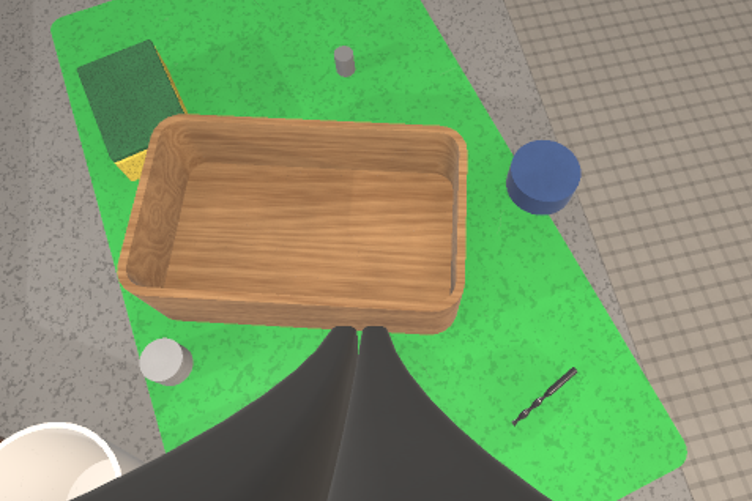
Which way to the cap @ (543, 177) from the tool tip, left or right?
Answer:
Should be right.
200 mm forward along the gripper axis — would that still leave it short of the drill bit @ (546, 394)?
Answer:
Yep.
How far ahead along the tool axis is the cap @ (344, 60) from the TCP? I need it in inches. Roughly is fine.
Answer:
The cap @ (344, 60): 16 in.
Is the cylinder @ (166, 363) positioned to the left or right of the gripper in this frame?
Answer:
Pretty sure it's left.
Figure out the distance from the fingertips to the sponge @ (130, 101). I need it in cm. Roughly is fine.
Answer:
About 42 cm straight-line.
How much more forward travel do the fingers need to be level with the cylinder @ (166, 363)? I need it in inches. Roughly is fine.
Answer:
Roughly 10 in.
